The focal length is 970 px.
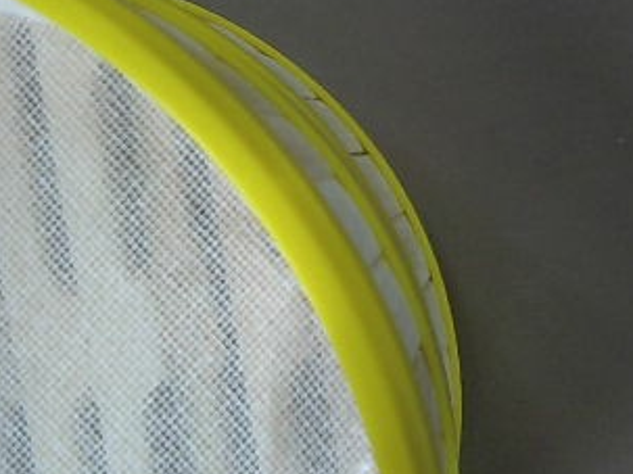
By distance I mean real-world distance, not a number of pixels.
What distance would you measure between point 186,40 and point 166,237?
3.6 centimetres

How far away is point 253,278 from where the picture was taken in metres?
0.170

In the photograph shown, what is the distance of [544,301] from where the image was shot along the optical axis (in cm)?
25.0

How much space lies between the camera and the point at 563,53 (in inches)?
9.60

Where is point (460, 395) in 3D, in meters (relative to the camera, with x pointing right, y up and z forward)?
(0.037, -0.041, 0.252)

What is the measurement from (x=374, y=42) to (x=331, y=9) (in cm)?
1.5

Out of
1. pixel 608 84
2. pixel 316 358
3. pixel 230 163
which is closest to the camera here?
pixel 230 163

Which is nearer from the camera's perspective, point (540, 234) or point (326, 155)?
point (326, 155)

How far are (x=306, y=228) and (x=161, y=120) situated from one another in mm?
46

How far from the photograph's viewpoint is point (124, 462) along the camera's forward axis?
180mm

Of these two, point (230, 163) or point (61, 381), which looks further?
point (61, 381)

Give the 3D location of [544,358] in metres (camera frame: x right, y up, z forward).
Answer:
(0.059, -0.031, 0.251)

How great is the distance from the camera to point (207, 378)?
0.175 m

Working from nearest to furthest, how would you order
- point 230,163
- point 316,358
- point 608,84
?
1. point 230,163
2. point 316,358
3. point 608,84

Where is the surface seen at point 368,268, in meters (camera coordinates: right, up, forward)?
(0.008, -0.005, 0.145)

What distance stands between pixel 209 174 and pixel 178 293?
0.88 inches

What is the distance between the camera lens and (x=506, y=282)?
0.251m

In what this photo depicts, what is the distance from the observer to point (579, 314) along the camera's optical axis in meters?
0.248

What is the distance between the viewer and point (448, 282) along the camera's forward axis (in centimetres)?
25.4

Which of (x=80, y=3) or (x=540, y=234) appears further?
(x=540, y=234)

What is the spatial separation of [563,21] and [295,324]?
122 millimetres

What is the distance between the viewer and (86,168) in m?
0.173
